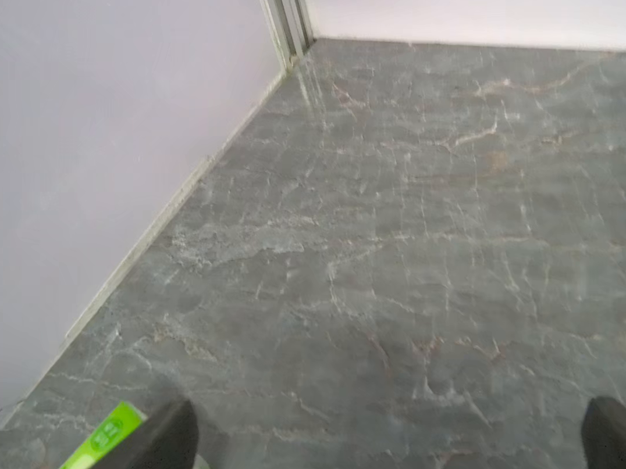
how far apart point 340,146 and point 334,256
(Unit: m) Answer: 0.104 metres.
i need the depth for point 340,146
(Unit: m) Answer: 0.318 metres.
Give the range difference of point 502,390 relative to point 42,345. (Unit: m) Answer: -0.100 metres.
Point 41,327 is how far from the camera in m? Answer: 0.278 metres.
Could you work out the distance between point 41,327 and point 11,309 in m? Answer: 0.019 metres.
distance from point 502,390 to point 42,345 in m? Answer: 0.269 metres.
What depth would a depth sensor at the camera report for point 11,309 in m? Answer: 0.267 metres.
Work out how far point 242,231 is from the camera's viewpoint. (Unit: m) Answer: 0.288 metres.
